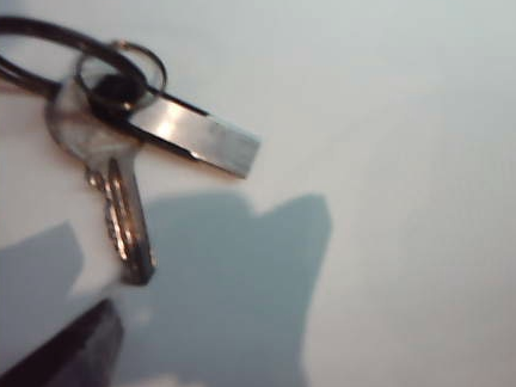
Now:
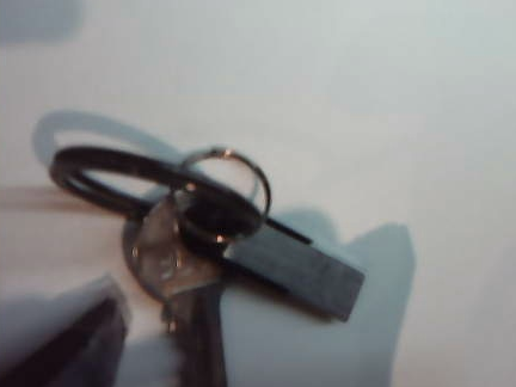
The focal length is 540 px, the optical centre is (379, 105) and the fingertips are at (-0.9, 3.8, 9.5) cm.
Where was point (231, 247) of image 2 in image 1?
[135, 115]
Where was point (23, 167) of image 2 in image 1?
out of view
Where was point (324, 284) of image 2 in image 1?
[222, 148]
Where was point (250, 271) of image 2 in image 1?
[154, 136]
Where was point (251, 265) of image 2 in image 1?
[155, 131]
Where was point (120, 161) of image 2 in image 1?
[19, 26]
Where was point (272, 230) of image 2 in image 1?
[172, 104]
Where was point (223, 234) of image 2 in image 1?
[125, 103]
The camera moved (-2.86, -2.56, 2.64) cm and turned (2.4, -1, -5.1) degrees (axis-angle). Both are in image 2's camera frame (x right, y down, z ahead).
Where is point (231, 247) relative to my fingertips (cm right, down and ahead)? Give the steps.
Match in image 1: (135, 115)
Lens distortion: small
Without the rotation = (135, 115) rotated by (-2.4, 1, 5.1) degrees = (145, 116)
Shift in y = 116 - 247 = -131 px
Pixels from centre = 116 - 105 = 11 px
Depth = (focal length * move down - pixels from centre * move ahead) / shift = (540 * (-2.56) - 11 * 2.64) / (-131) = (-1382.4 - 29.04) / (-131) = -1411.44 / (-131) = 10.8 cm
Right of the camera = (x - centre x) * depth / focal length = (231 - 379) * 10.8 / 540 = -3.0 cm
Down from the camera = (y - centre y) * depth / focal length = (247 - 105) * 10.8 / 540 = 2.8 cm
From the fingertips = (right, down, depth) - fingertips = (-3.0, 2.8, 10.8) - (-0.9, 3.8, 9.5) = (-2.1, -1.0, 1.3) cm
Between the fingers? no
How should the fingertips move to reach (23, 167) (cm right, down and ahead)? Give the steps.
Match in image 1: out of view, so can't triangulate
Depth by eye ~ 9.9 cm
Right of the camera = (x - centre x) * depth / focal length = (23 - 379) * 9.9 / 540 = -6.5 cm
Down from the camera = (y - centre y) * depth / focal length = (167 - 105) * 9.9 / 540 = 1.1 cm
From the fingertips = (right, down, depth) - fingertips = (-6.5, 1.1, 9.9) - (-0.9, 3.8, 9.5) = (-5.6, -2.7, 0.4) cm
Between the fingers? no
